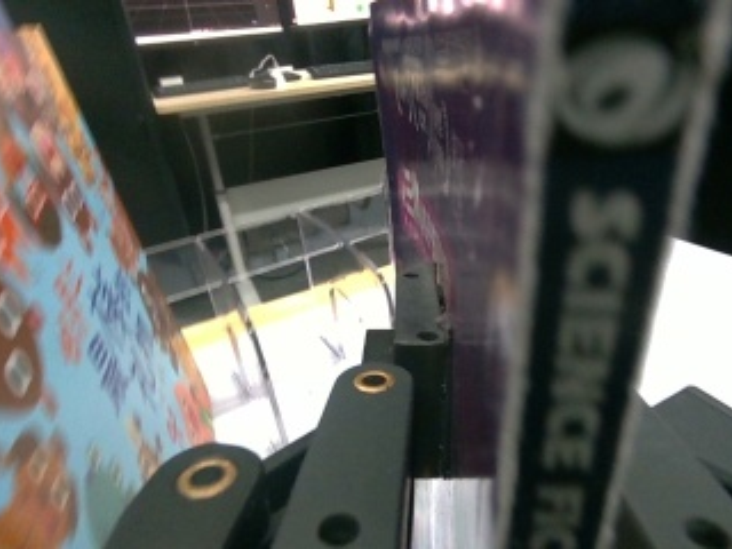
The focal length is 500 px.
Q: The surface at (241, 236) — depth? No need to be exact. Tell me briefly.
A: 0.38 metres, roughly.
Q: The surface at (387, 428) — depth? No need to be exact. Tell me briefly.
A: 0.06 metres, roughly.
Q: The surface at (191, 492) — depth? No need to be exact. Tell me briefly.
A: 0.06 metres, roughly.
